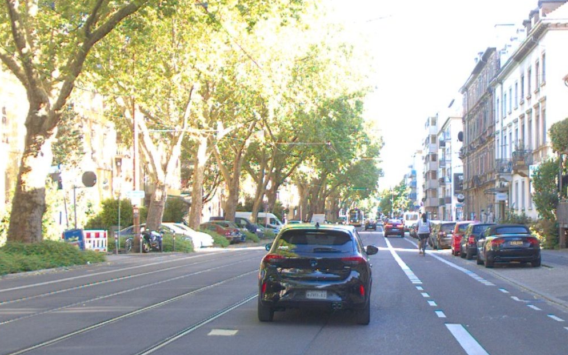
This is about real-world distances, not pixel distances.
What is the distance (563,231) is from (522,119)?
21.7m

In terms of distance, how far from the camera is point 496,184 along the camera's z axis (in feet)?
246

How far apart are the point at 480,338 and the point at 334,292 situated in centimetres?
216

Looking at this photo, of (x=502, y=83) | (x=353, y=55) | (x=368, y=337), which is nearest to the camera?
(x=368, y=337)

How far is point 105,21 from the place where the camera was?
3031 cm

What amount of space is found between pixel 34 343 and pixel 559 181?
115 feet

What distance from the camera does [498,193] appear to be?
2949 inches

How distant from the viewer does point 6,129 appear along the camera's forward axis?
2287 inches

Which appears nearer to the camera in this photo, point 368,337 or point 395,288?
point 368,337

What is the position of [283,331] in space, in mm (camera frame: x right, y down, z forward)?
(-14, 1989, 12483)

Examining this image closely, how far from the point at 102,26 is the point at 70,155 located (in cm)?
2811

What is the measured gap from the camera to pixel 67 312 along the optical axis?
15.2 meters

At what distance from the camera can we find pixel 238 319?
13.4 m

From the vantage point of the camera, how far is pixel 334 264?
13.1 m

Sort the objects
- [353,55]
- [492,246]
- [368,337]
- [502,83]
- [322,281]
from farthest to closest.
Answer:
[502,83] → [353,55] → [492,246] → [322,281] → [368,337]

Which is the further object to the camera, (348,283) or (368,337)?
(348,283)

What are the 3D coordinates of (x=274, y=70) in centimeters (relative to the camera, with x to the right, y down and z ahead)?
(-51, -544, 4981)

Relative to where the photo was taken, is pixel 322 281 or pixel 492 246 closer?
pixel 322 281

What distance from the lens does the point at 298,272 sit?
13054 millimetres

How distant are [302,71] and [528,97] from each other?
581 inches

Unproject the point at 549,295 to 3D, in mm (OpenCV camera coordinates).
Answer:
(5822, 2457, 19768)

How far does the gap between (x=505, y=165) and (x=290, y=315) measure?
183ft

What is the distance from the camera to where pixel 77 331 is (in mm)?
12444
